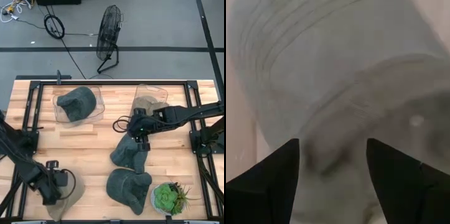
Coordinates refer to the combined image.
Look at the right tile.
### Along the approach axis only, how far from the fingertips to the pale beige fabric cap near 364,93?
4.6 cm from the fingertips.

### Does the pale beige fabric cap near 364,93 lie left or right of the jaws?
The pale beige fabric cap near 364,93? right.

